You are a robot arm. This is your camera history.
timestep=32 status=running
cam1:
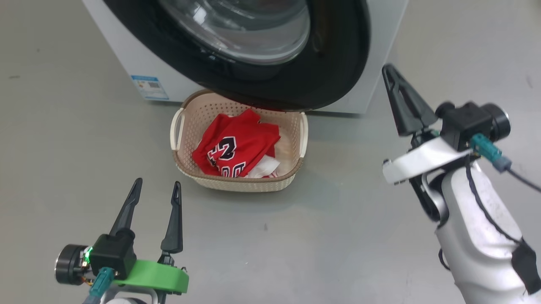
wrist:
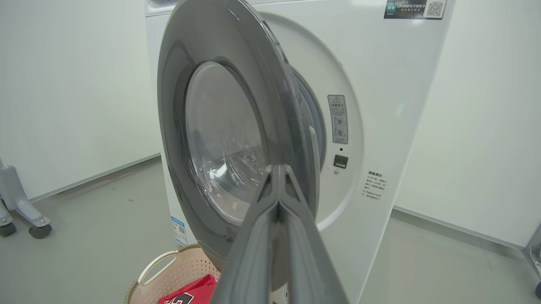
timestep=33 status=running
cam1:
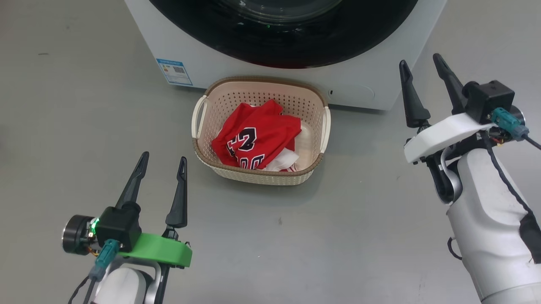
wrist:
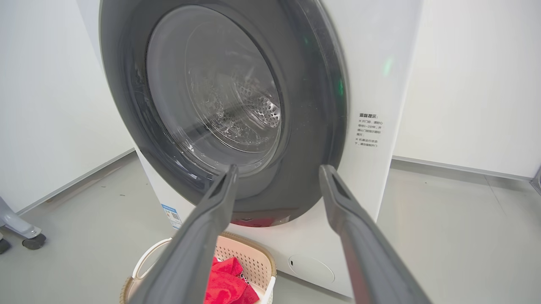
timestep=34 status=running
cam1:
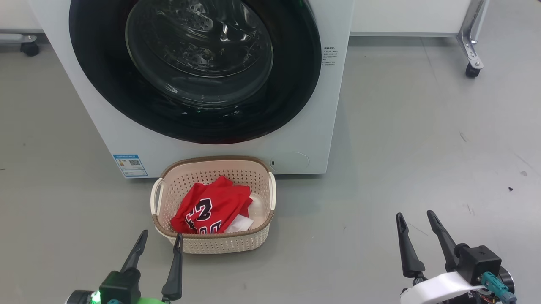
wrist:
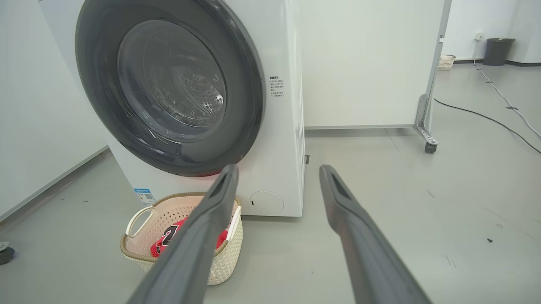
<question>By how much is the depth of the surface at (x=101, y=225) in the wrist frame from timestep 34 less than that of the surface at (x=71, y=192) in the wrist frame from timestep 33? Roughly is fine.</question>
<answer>23 cm</answer>
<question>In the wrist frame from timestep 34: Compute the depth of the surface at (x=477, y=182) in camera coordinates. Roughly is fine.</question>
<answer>~72 cm</answer>
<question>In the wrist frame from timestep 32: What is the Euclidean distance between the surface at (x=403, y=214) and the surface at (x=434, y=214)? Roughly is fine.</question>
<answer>~12 cm</answer>
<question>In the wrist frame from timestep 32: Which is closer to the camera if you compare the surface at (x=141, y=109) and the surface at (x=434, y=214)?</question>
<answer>the surface at (x=434, y=214)</answer>
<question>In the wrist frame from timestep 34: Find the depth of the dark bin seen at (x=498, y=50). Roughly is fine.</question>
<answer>~216 cm</answer>
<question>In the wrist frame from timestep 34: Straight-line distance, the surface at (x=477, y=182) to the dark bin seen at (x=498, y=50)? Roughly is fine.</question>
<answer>~271 cm</answer>
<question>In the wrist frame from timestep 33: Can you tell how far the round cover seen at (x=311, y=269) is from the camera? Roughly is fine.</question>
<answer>~46 cm</answer>
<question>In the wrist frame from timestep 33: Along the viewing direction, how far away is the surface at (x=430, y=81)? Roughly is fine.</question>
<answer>~70 cm</answer>
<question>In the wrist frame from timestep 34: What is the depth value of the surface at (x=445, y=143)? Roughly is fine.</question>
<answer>~97 cm</answer>
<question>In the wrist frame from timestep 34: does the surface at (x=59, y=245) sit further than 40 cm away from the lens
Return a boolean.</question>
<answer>true</answer>
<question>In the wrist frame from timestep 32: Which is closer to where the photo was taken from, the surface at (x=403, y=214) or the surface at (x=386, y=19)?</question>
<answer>the surface at (x=386, y=19)</answer>
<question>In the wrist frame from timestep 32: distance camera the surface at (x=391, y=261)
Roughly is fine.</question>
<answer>~69 cm</answer>
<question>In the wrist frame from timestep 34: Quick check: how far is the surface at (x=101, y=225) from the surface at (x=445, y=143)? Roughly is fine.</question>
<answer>~155 cm</answer>
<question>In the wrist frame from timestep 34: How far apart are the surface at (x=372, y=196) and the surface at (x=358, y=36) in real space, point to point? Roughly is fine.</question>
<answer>~70 cm</answer>
